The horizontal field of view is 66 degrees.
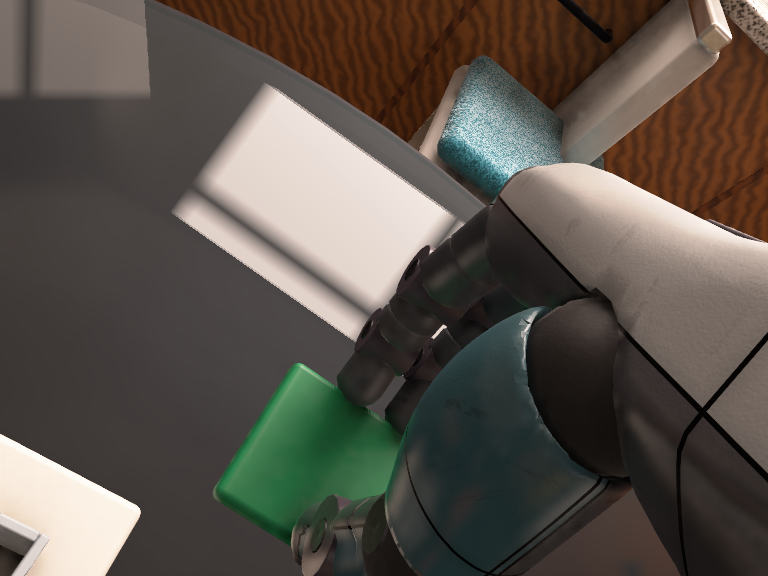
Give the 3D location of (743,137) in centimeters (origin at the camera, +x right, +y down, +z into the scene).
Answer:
(84.8, -35.5, 138.3)

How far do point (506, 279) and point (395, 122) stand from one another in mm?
1536

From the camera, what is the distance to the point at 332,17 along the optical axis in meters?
1.456

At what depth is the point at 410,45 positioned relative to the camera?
145.0cm

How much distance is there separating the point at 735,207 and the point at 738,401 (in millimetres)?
1690

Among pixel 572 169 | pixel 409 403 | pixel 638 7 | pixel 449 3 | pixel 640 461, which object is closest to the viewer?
pixel 640 461

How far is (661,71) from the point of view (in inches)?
42.24

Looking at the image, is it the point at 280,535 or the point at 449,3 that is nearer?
the point at 280,535

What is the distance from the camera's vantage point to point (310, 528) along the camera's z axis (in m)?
0.172

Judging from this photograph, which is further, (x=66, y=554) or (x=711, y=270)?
(x=66, y=554)

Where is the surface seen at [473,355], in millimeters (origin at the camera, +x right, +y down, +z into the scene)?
(16, 12, 106)

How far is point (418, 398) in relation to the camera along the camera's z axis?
0.226 metres

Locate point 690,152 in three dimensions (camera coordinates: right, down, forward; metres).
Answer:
(0.753, -0.333, 1.442)

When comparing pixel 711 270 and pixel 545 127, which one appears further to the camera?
pixel 545 127

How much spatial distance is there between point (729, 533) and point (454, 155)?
1.027 meters

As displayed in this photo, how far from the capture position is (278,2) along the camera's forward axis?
1.467 metres

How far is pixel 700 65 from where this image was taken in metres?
1.039

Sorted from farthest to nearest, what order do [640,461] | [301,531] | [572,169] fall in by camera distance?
[301,531] → [572,169] → [640,461]

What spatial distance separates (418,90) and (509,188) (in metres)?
1.459

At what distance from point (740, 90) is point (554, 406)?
4.979 ft

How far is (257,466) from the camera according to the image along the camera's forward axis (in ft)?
0.650

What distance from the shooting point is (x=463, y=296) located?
0.620 feet

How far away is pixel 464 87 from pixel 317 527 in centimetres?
114.9
